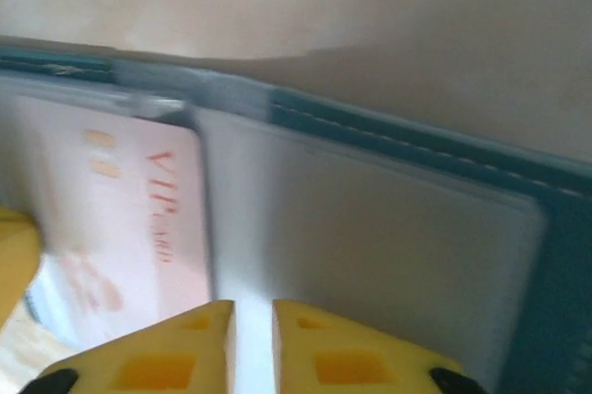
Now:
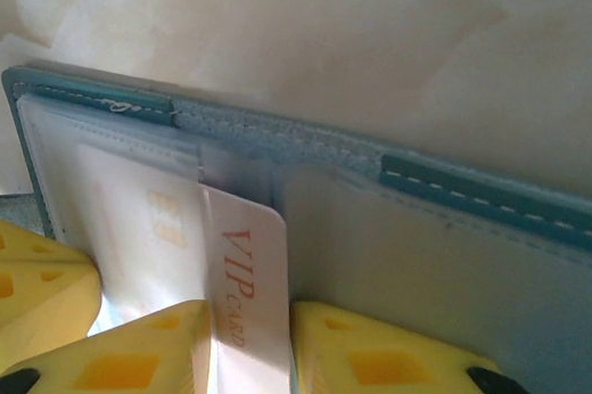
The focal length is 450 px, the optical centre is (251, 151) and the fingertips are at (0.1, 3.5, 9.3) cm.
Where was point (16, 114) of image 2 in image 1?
out of view
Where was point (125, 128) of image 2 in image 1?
[67, 86]
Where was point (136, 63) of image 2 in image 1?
[77, 31]
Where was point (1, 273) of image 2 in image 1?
out of view
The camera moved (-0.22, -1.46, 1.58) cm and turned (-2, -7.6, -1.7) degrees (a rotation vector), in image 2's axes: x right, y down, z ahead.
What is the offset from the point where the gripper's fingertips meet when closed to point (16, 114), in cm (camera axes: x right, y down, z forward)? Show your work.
Match in image 1: out of view, so can't triangulate
Depth ≈ 11.9 cm
Right of the camera = (x - centre x) × depth / focal length = (16 - 251) × 11.9 / 450 = -6.2 cm
Down from the camera = (y - centre y) × depth / focal length = (114 - 151) × 11.9 / 450 = -1.0 cm
Offset = (right, down, depth) - fingertips = (-6.2, -1.0, 11.9) - (0.1, 3.5, 9.3) = (-6.3, -4.5, 2.6) cm
Would closing now pinch that exact spot? no
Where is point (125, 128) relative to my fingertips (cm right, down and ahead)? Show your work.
Match in image 1: (67, 86)
Lens distortion: small
With the camera's turn undone = (67, 86) rotated by (2, 7.6, 1.7) degrees = (135, 69)
Disparity in y = 69 - 128 = -59 px
Pixels from centre = 69 - 151 = -82 px
Depth = (focal length × move down - pixels from centre × move ahead) / disparity = (450 × (-1.46) - (-82) × 1.58) / (-59) = (-657 - (-129.56)) / (-59) = -527.44 / (-59) = 8.9 cm
Right of the camera = (x - centre x) × depth / focal length = (125 - 251) × 8.9 / 450 = -2.5 cm
Down from the camera = (y - centre y) × depth / focal length = (128 - 151) × 8.9 / 450 = -0.5 cm
Offset = (right, down, depth) - fingertips = (-2.5, -0.5, 8.9) - (0.1, 3.5, 9.3) = (-2.6, -4.0, -0.4) cm
Would closing now pinch that exact spot? no
